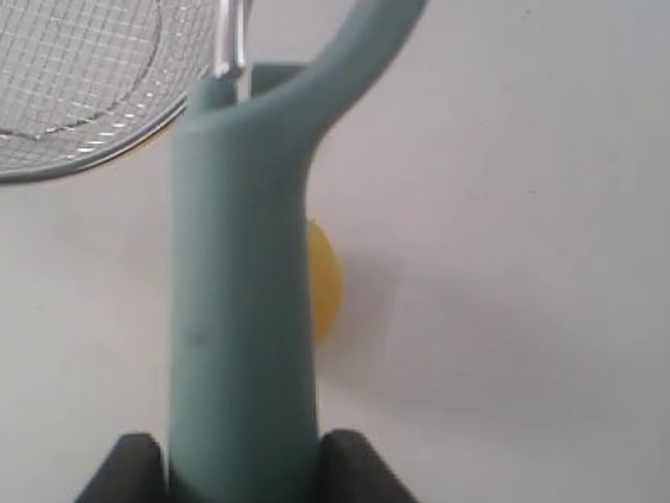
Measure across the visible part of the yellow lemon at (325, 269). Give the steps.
Physical size ≈ 4.0 cm
Edge pixels: (323, 232), (330, 332)
Size in pixels = √((330 − 323)² + (332 − 232)²) = 100 px
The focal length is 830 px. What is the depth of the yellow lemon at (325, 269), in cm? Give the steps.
Distance = focal length × physical size ÷ size in pixels = 830 × 4.0 ÷ 100 = 33.2 cm
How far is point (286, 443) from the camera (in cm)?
10.6
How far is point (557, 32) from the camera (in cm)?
38.2
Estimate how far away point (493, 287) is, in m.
0.36
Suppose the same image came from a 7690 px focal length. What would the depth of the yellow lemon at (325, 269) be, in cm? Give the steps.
Distance = focal length × physical size ÷ size in pixels = 7690 × 4.0 ÷ 100 = 307.6 cm
